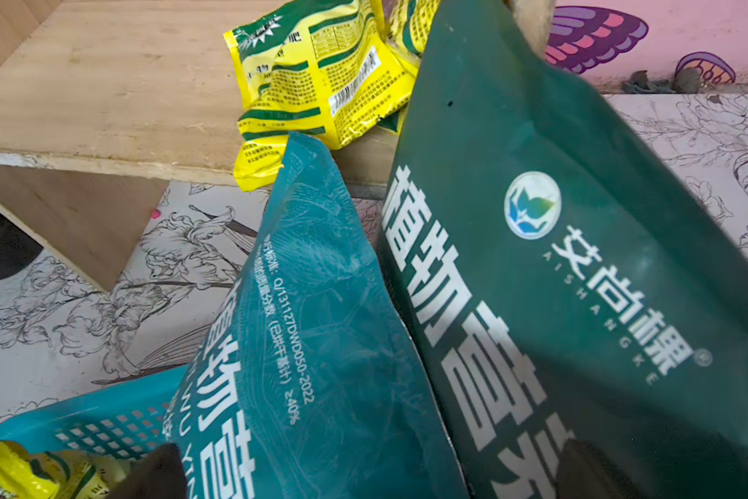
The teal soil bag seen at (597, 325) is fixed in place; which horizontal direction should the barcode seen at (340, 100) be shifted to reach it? Right.
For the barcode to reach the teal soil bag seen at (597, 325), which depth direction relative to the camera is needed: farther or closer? Closer.
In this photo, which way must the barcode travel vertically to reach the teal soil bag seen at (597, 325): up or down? Down.
